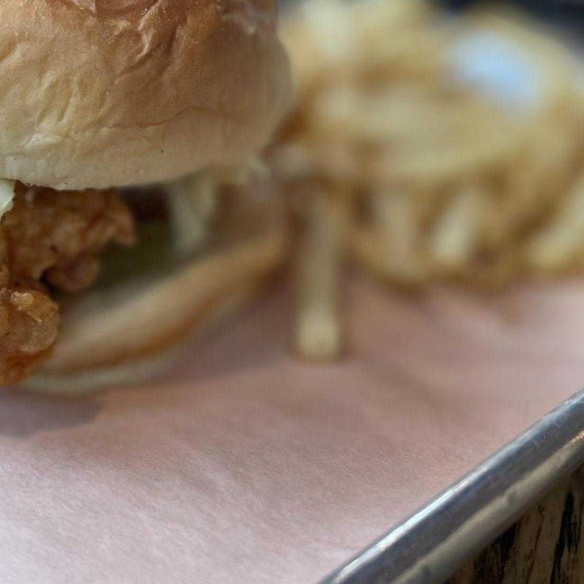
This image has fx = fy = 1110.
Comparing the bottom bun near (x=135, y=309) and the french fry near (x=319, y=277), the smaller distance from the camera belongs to the bottom bun.
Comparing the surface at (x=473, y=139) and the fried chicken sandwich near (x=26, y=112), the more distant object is the surface at (x=473, y=139).
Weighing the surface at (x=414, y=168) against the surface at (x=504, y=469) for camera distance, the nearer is the surface at (x=504, y=469).
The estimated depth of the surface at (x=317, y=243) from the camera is 29.7 cm.
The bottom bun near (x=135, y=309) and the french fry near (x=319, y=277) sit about 6.0 cm from each other.
